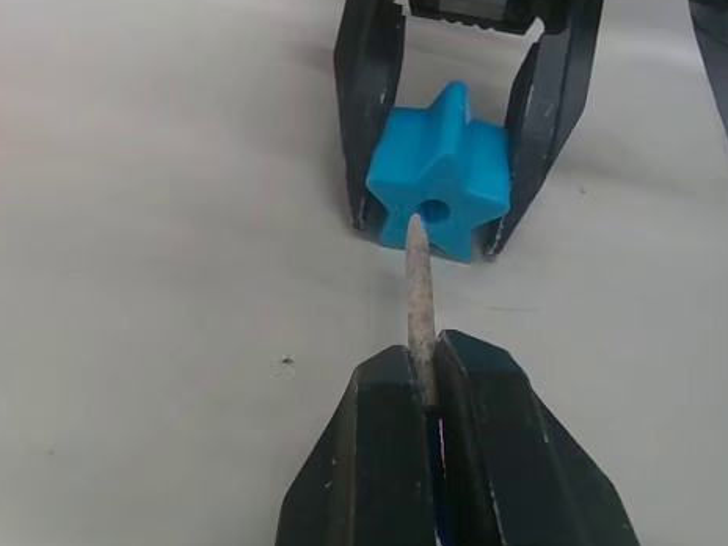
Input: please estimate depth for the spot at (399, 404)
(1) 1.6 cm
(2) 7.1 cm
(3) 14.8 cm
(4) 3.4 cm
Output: (2) 7.1 cm
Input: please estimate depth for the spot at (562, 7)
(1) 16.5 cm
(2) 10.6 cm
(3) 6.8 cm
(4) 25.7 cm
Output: (1) 16.5 cm
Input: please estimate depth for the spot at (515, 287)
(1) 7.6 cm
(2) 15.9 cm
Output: (2) 15.9 cm
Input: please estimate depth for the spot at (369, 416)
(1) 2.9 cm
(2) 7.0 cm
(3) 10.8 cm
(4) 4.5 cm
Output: (2) 7.0 cm
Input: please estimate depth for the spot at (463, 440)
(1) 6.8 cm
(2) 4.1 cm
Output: (1) 6.8 cm
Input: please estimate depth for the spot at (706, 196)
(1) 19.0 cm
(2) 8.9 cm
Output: (1) 19.0 cm
